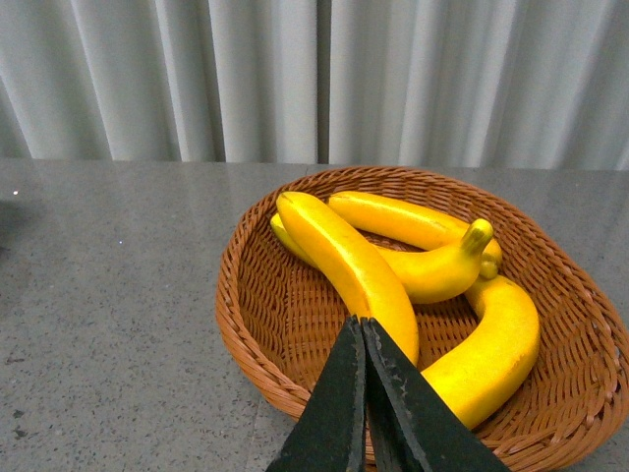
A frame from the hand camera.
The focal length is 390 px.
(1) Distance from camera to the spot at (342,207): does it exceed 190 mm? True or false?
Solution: true
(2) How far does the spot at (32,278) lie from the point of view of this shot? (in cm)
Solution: about 37.6 cm
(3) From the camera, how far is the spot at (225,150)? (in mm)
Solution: about 665 mm
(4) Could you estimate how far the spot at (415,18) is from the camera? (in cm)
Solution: about 55.5 cm
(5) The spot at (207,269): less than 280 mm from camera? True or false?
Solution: false
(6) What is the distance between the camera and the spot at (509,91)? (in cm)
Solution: about 61.4 cm
